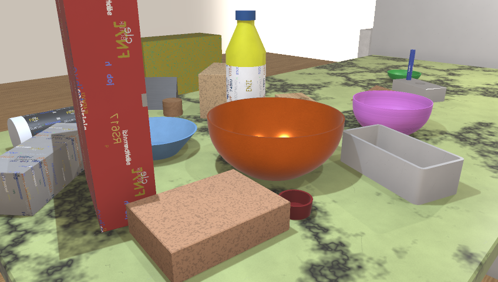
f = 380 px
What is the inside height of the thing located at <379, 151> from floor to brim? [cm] 4 centimetres
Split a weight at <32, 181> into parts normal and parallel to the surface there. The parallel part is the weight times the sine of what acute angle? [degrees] 90 deg
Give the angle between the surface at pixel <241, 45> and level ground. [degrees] 65 deg
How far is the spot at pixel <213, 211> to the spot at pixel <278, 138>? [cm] 11 centimetres
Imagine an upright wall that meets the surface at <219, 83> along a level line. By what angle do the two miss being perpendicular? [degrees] 90 deg
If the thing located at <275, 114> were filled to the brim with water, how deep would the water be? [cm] 6 centimetres
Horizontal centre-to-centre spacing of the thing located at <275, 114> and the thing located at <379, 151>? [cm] 15 centimetres
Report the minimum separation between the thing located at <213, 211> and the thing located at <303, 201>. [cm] 1 centimetre
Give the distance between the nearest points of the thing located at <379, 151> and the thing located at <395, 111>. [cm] 5 centimetres
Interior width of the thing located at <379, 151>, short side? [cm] 6 centimetres
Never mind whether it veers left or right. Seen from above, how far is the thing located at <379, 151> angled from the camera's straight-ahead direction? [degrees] 25 deg
